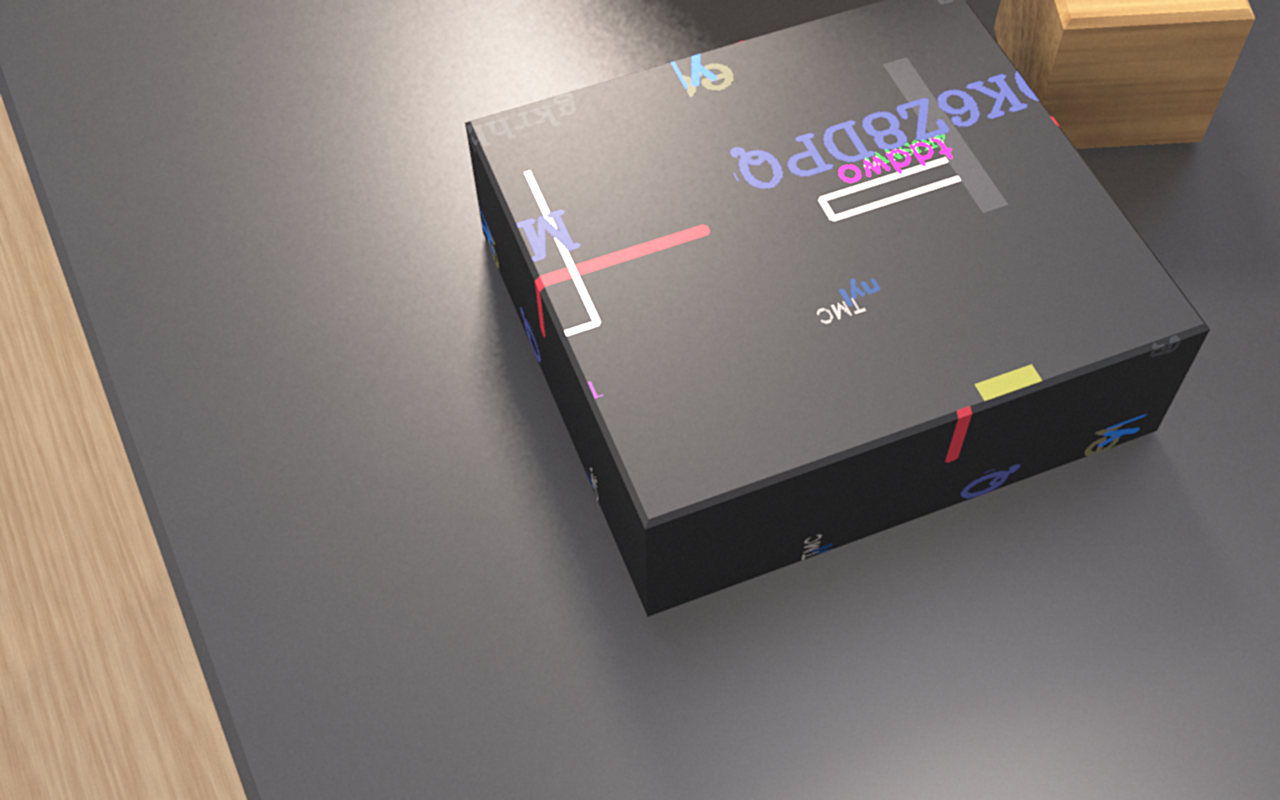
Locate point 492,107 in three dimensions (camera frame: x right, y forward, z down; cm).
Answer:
(-2.7, 27.0, -5.3)

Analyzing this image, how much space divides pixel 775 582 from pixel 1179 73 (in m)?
0.111

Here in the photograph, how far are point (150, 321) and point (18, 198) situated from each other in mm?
1234

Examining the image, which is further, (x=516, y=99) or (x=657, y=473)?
(x=516, y=99)

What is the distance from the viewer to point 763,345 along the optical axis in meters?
0.206

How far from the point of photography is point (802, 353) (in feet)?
0.672

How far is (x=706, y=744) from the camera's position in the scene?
204 mm

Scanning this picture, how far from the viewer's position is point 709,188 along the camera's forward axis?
0.221 meters

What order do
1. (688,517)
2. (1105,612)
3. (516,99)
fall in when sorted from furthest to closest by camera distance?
(516,99) → (1105,612) → (688,517)

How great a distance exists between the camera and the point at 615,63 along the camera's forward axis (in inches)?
10.85

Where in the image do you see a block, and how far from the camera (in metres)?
(1126, 64), 0.244 metres

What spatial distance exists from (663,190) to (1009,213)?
51 millimetres

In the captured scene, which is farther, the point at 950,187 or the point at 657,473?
the point at 950,187

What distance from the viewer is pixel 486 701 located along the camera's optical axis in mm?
208

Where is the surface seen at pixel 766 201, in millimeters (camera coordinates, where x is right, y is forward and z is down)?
(19, 220, -29)

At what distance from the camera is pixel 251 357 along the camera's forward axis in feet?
0.789

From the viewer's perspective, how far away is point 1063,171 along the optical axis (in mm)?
222

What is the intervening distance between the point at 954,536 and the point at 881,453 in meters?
0.029
